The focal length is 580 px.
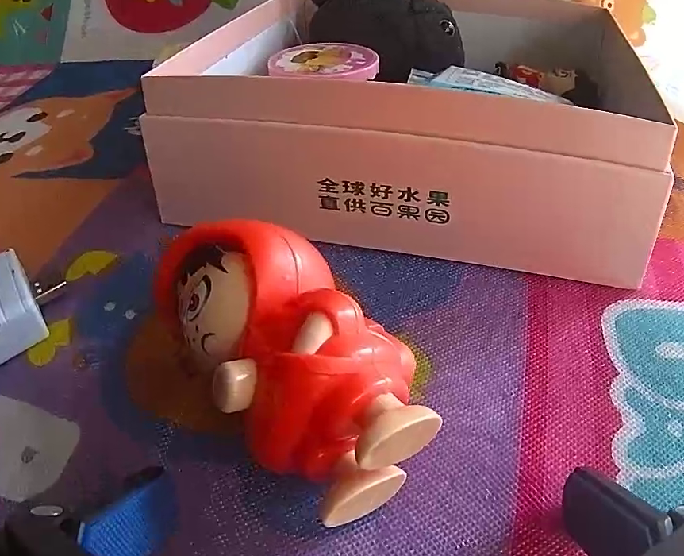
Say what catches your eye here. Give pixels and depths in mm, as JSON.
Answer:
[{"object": "pink box", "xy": [406, 188], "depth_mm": 207}, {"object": "red hooded doll keychain", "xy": [297, 354], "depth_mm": 130}, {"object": "black plush", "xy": [382, 29], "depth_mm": 300}]

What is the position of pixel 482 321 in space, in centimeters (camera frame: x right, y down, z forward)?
(4.8, 1.4, 19.9)

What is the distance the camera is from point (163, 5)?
45.0 centimetres

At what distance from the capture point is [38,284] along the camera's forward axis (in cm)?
22.4

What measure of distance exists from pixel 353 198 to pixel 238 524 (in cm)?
12.2

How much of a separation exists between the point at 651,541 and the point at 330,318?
0.083m

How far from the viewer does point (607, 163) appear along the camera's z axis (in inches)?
7.10

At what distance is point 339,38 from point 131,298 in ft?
0.605

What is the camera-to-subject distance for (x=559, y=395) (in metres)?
0.172

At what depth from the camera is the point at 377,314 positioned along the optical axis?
20.3 cm

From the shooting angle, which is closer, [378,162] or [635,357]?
[635,357]

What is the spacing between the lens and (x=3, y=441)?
0.537 ft

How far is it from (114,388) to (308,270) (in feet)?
0.264

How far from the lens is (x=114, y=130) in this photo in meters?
0.343

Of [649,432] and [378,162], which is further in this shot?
[378,162]

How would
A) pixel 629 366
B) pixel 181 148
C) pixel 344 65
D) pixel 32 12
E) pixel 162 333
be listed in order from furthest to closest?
pixel 32 12 > pixel 344 65 > pixel 181 148 > pixel 162 333 > pixel 629 366

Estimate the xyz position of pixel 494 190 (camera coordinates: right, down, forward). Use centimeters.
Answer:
(5.2, -3.1, 19.8)

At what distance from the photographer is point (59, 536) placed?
0.077m
